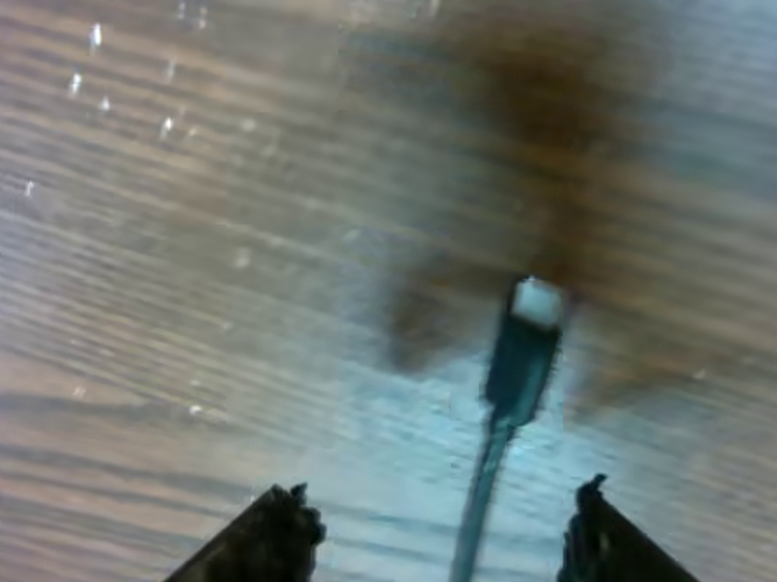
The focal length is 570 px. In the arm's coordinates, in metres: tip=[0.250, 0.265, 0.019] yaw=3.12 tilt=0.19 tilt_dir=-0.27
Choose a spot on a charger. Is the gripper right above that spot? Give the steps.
Charger: at (518, 360)
Going straight down, the gripper lands at: (471, 425)
Gap right in the picture ≈ 0.010 m
Gap up in the picture ≈ 0.019 m
Picture right, in the arm's axes = (cos(yaw), sin(yaw)) = (cos(3.12), sin(3.12)) = (-1.000, 0.022)
Picture up, in the arm's axes = (-sin(yaw), cos(yaw)) = (-0.022, -1.000)
Move = gap right × picture right + gap up × picture up = 0.010 × (-1.000, 0.022) + 0.019 × (-0.022, -1.000) = (-0.010, -0.019) m
Goal = tip + move = (0.250, 0.265) + (-0.010, -0.019) = (0.240, 0.246) m
Distance to move = √((-0.010)² + (-0.019)²) = 0.021 m
Lined up (within 0.02 m)? 0.021 ≥ 0.02, so no
